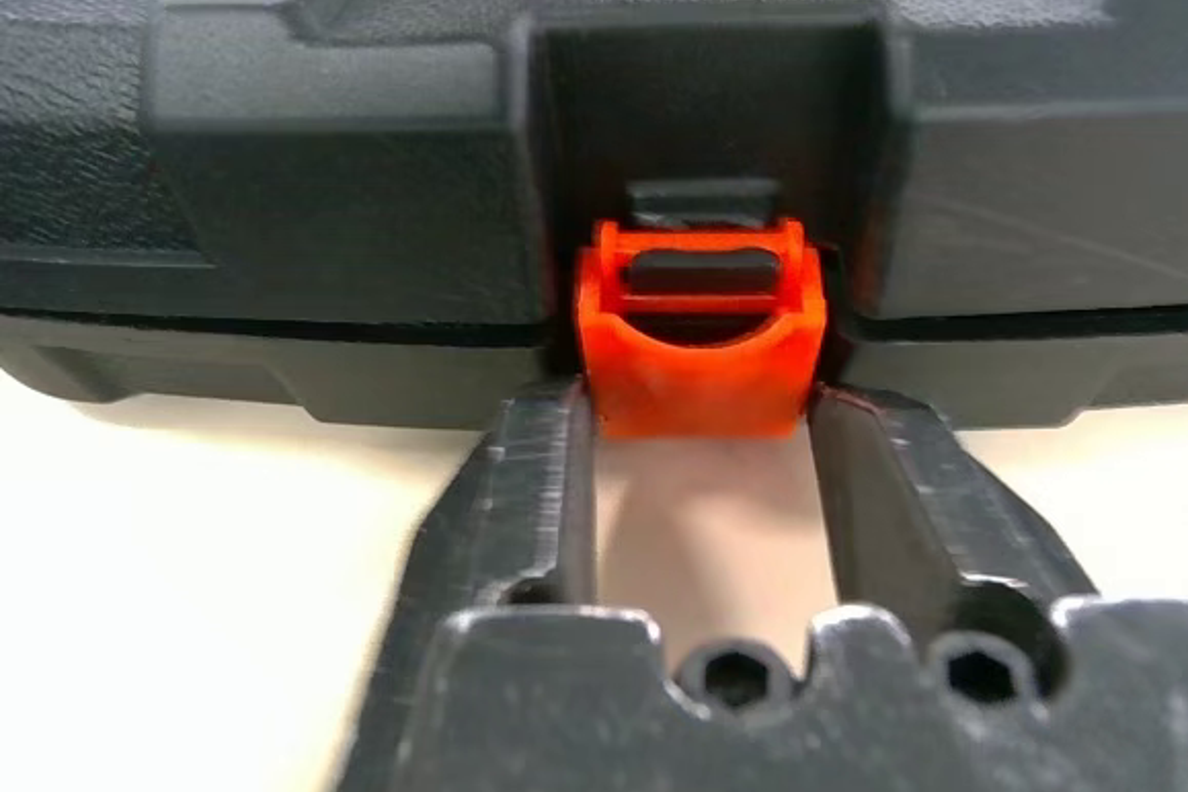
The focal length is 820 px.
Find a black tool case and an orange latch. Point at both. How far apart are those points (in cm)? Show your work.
Black tool case: at (321, 130), depth ≈ 7.5 cm
Orange latch: at (659, 382), depth ≈ 9.4 cm
Offset across the image ≈ 3.9 cm
Depth offset = 9.4 - 7.5 = 1.9 cm
Distance = √(offset across the image² + depth offset²) = √(3.9² + 1.9²) = 4.3 cm
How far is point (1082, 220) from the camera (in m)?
0.078
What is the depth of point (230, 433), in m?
0.132
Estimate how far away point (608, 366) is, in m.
0.093
